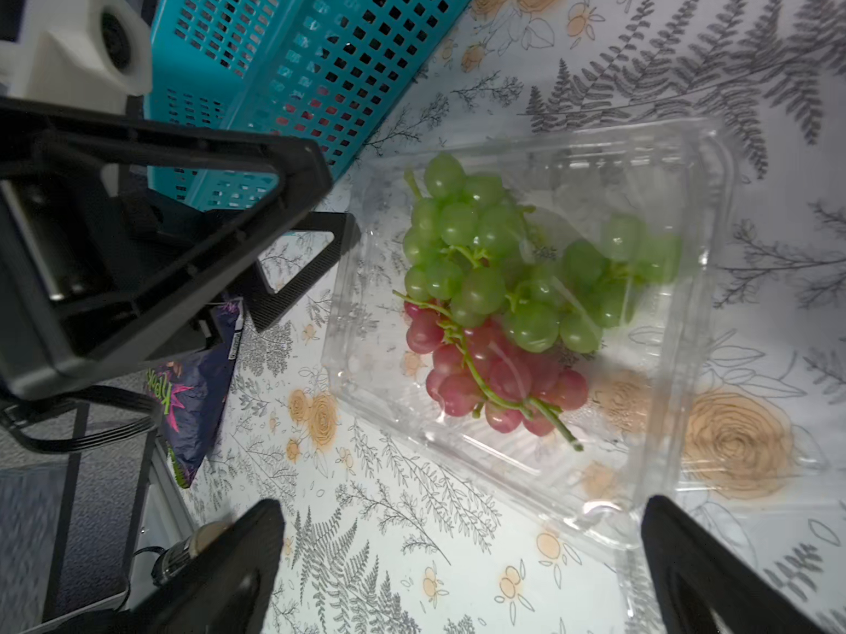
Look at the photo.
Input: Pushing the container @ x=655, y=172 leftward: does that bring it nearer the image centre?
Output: yes
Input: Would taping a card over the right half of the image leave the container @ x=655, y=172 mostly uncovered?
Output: no
